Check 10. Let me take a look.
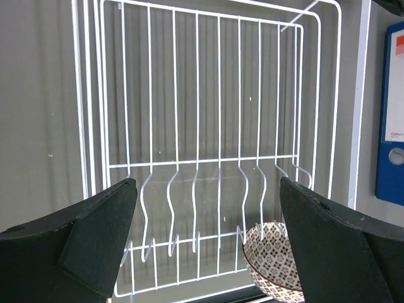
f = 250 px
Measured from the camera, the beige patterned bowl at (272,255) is 37 centimeters away.
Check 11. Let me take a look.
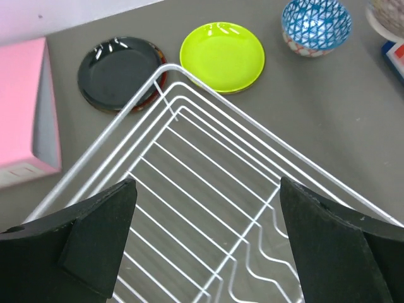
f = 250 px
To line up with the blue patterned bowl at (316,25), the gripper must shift right.
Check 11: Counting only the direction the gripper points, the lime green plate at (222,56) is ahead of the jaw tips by 35 centimeters.
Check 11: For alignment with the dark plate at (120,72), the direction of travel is left.
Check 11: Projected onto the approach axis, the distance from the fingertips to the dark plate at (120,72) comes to 31 centimeters.
